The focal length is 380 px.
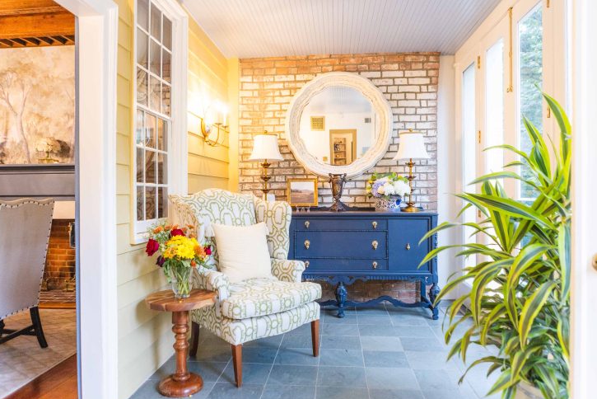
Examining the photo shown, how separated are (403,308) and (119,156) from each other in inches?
117

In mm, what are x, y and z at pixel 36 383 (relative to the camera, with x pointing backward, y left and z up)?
(-2342, 1627, -1143)

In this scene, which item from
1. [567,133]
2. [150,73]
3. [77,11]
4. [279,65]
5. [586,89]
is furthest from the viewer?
[279,65]

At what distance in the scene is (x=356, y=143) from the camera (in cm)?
392

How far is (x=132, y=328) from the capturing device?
7.42 ft

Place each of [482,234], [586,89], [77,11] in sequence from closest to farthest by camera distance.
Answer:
1. [586,89]
2. [77,11]
3. [482,234]

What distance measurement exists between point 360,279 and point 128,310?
221cm

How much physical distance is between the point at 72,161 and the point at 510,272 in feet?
14.1

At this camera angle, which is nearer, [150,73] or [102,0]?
[102,0]

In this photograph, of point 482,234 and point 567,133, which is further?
point 482,234

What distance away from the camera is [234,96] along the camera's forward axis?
13.3 feet

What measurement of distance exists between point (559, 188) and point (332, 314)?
102 inches

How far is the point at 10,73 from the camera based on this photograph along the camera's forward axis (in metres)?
4.20

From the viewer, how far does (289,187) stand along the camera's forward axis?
3.93 m

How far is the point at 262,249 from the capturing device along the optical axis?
9.13 feet

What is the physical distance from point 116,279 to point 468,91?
3.52 m

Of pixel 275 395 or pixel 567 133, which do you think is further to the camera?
pixel 275 395

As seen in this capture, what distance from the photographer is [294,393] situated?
7.18 ft

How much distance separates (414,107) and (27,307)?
3845mm

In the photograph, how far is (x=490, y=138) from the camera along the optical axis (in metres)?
3.27

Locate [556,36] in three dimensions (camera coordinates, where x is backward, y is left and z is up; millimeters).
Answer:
(-2156, -1472, 929)

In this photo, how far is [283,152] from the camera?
404cm

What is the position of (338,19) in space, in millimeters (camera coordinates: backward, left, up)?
(-3160, -332, 1511)
